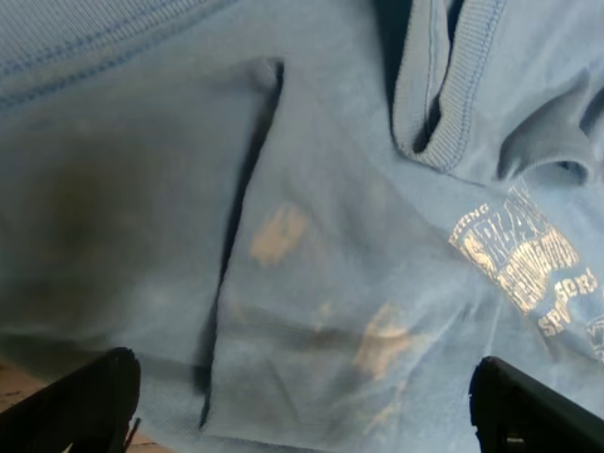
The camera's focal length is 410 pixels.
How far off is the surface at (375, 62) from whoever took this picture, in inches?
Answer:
about 5.4 inches
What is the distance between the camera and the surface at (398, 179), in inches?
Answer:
about 5.8 inches
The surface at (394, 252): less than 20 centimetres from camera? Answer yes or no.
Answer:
yes
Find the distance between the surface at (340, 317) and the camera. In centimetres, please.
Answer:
about 13.9 centimetres
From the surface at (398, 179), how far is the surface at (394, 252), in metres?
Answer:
about 0.026 metres
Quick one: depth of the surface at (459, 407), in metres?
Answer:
about 0.148 metres
